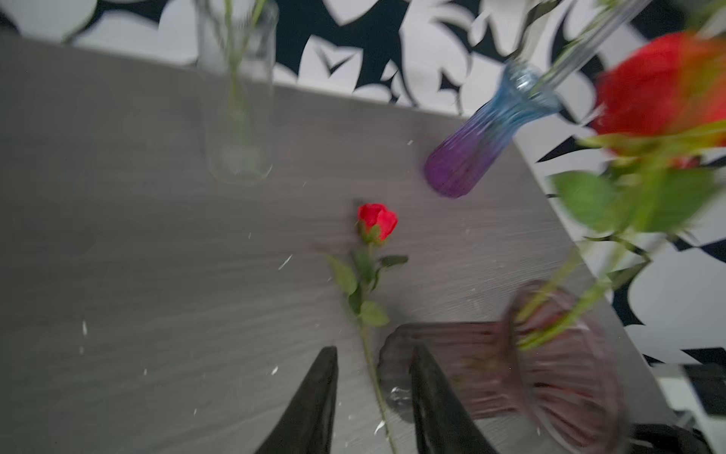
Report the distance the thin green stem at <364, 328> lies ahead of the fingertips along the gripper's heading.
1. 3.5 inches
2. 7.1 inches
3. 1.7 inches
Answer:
2. 7.1 inches
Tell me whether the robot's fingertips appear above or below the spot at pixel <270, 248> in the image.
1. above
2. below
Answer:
2. below
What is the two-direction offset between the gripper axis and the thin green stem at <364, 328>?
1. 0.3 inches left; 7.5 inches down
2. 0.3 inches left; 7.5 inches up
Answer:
1. 0.3 inches left; 7.5 inches down
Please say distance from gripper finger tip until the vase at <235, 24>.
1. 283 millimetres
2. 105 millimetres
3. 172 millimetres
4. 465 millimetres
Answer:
1. 283 millimetres
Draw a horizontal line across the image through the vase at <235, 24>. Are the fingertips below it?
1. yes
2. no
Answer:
1. yes
